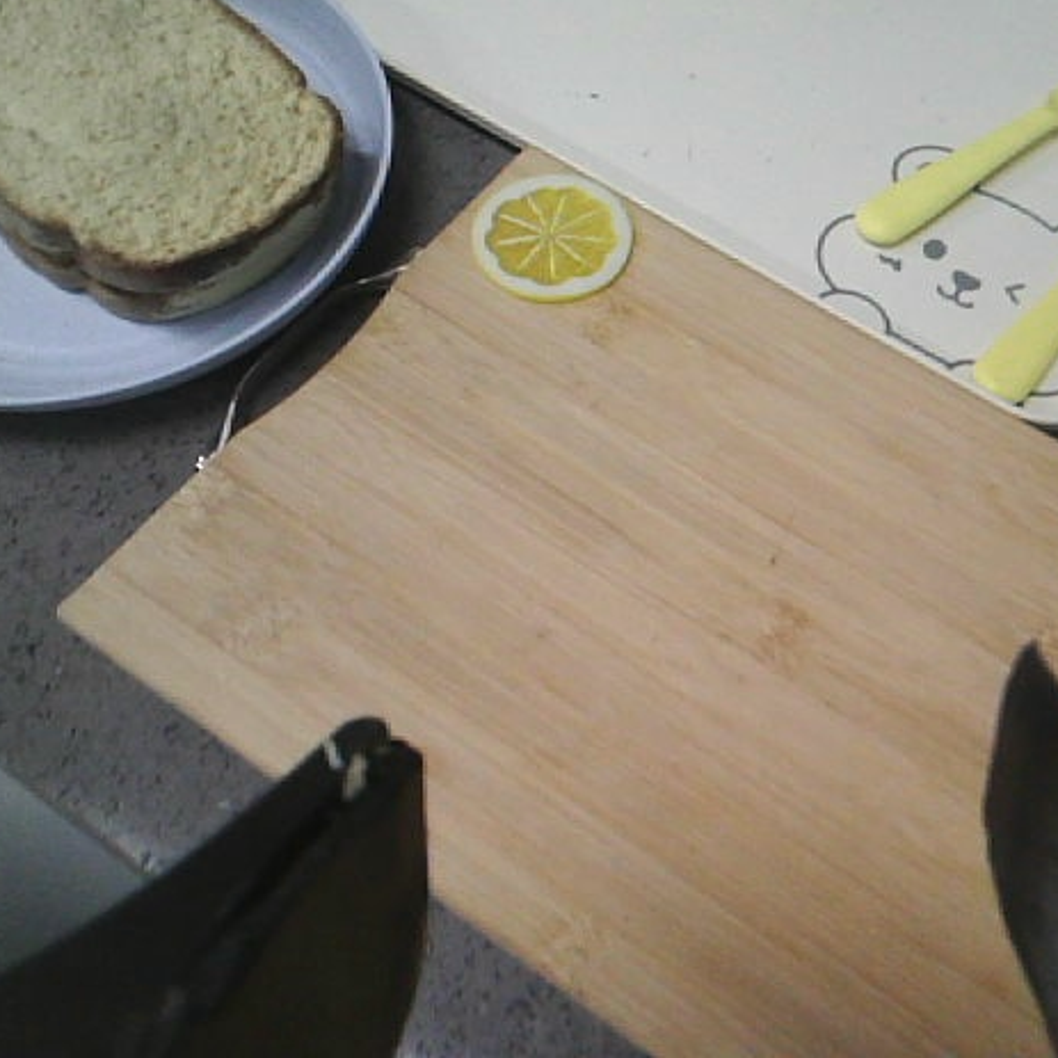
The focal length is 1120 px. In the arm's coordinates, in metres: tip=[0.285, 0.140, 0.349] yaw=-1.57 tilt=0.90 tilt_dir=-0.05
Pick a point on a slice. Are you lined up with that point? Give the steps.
Slice: pixel (554, 234)
Where the gripper would land, going straight down: (653, 1018)
Offset right in the image ~ -0.037 m
Offset up in the image ~ 0.260 m
Image right, in the arm's axes = (cos(yaw), sin(yaw)) = (cos(-1.57), sin(-1.57)) = (0.001, -1.000)
Image up, in the arm's axes = (-sin(yaw), cos(yaw)) = (1.000, 0.001)
Move = offset right * image right + offset up * image up = -0.037 * (0.001, -1.000) + 0.260 * (1.000, 0.001) = (0.260, 0.037) m
New position = tip + move = (0.285, 0.140) + (0.260, 0.037) = (0.545, 0.177) m
Length of the move = sqrt(0.260**2 + 0.037**2) = 0.263 m
Lined up (within 0.02 m)? 0.263 >= 0.02, so no
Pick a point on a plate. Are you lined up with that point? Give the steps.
Plate: pixel (35, 348)
Where the gripper would land, going straight down: (653, 1018)
Offset right in the image ~ -0.218 m
Offset up in the image ~ 0.215 m
Image right, in the arm's axes = (cos(yaw), sin(yaw)) = (cos(-1.57), sin(-1.57)) = (0.001, -1.000)
Image up, in the arm's axes = (-sin(yaw), cos(yaw)) = (1.000, 0.001)
Move = offset right * image right + offset up * image up = -0.218 * (0.001, -1.000) + 0.215 * (1.000, 0.001) = (0.215, 0.218) m
New position = tip + move = (0.285, 0.140) + (0.215, 0.218) = (0.500, 0.358) m
Length of the move = sqrt(0.215**2 + 0.218**2) = 0.306 m
Lined up (within 0.02 m)? 0.306 >= 0.02, so no
